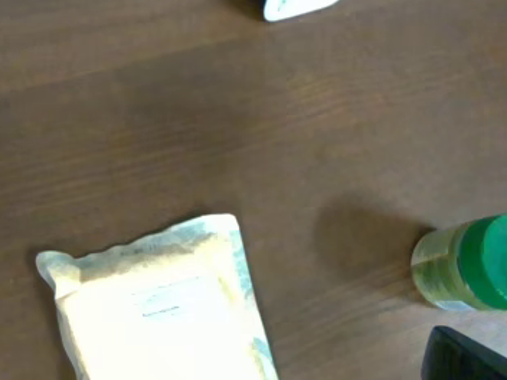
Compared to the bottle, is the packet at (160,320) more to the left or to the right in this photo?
left

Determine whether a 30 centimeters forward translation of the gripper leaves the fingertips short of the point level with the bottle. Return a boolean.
false

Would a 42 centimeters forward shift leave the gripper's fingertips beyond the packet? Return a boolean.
true

